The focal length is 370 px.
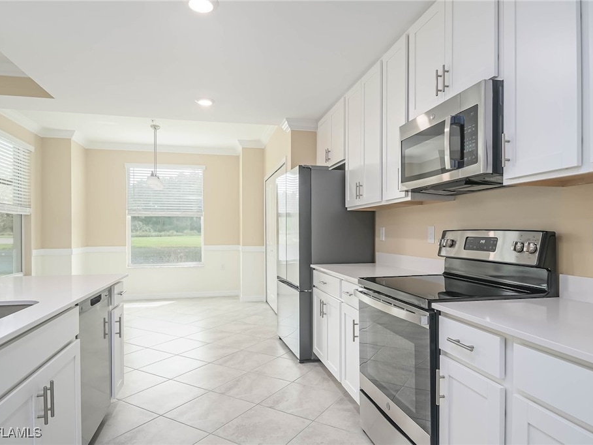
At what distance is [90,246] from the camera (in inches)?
249

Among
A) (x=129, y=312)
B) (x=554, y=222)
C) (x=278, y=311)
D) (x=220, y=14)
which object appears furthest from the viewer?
(x=129, y=312)

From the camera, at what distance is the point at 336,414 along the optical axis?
7.94 ft

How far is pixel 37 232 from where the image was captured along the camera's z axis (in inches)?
210

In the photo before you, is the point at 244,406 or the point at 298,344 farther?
the point at 298,344

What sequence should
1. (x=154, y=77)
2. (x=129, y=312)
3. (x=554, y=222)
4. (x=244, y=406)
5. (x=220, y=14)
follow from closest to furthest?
(x=554, y=222), (x=220, y=14), (x=244, y=406), (x=154, y=77), (x=129, y=312)

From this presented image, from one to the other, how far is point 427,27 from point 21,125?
5.12 m

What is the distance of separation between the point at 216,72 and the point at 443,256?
216cm

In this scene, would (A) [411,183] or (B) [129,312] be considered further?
(B) [129,312]

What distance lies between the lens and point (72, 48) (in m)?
2.53

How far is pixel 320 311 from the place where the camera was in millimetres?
3143

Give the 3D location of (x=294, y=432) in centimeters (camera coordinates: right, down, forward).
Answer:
(-1, 124, 221)

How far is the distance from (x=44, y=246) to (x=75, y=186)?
980 millimetres

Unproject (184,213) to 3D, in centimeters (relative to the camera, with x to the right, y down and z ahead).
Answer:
(-199, -17, 667)

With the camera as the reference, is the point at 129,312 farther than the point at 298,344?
Yes

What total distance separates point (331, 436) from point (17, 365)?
163 cm

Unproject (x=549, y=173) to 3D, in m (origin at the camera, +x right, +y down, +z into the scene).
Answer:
(0.93, -0.18, 1.35)

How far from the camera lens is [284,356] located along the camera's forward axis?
139 inches

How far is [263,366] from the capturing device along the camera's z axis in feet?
10.8

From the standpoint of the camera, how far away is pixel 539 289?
5.31ft

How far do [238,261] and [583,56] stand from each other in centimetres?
612

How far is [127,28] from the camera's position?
7.49 ft

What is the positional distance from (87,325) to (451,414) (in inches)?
70.3
